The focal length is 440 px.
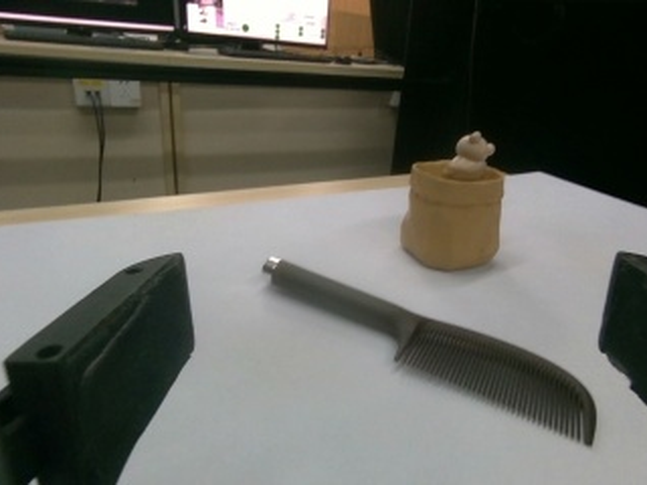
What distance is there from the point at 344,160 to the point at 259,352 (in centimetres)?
163.4

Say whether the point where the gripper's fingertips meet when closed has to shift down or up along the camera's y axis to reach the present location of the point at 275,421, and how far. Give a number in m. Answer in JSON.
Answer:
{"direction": "down", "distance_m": 0.078}

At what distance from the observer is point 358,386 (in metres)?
0.23

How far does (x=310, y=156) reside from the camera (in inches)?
68.94

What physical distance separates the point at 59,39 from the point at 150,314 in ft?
5.39

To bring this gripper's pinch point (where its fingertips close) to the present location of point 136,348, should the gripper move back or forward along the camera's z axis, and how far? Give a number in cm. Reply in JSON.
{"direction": "back", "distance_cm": 3.9}

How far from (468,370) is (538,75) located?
1.37 metres

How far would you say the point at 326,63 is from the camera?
155.1cm

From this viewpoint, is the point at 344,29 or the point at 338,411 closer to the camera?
the point at 338,411

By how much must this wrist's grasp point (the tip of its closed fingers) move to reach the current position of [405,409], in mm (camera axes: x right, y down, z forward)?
(25, 78, 109)

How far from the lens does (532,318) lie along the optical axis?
0.30 m

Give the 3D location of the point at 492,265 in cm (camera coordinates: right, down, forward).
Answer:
(14.9, 2.0, 37.7)

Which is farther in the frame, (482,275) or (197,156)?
(197,156)

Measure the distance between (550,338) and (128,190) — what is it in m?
1.43

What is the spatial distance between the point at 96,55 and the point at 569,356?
1361 millimetres

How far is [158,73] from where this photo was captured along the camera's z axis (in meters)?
1.31

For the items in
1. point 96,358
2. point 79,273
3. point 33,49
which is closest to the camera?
point 96,358

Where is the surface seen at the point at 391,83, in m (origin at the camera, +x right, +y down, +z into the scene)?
(0.222, -0.518, 1.419)

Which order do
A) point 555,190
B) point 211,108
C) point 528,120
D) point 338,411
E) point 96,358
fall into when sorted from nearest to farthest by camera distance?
point 96,358, point 338,411, point 555,190, point 528,120, point 211,108

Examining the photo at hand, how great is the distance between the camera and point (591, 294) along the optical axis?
34.2 cm

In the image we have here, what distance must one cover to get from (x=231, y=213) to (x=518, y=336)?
285mm

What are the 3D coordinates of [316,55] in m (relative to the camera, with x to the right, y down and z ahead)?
(-0.027, -0.773, 1.814)

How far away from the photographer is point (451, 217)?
1.103ft

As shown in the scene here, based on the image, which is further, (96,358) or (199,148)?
(199,148)

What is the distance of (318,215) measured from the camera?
0.45m

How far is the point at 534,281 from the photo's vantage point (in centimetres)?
35.5

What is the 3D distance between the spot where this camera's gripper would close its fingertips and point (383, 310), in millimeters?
168
